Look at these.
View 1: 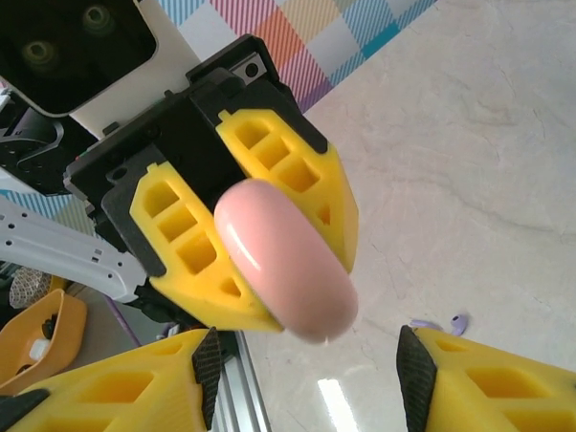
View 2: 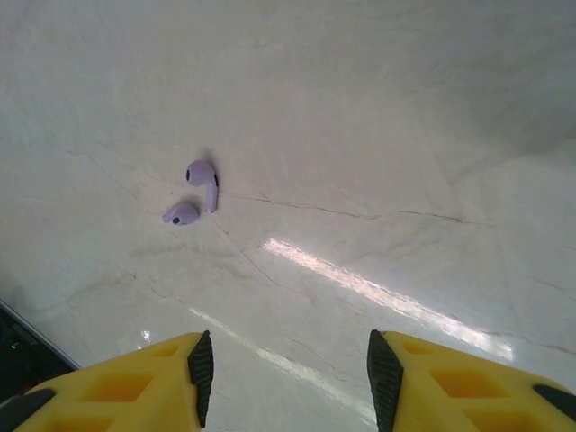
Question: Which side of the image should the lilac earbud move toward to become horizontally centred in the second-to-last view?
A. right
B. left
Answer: B

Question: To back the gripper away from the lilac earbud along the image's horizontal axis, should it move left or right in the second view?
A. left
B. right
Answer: B

